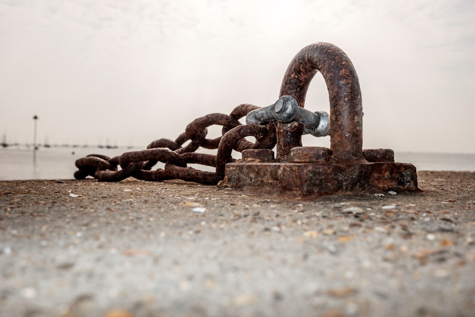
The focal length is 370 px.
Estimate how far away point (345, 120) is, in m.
0.51
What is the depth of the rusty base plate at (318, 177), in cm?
48.8
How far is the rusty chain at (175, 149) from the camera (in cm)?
69.0
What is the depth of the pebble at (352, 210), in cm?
37.6
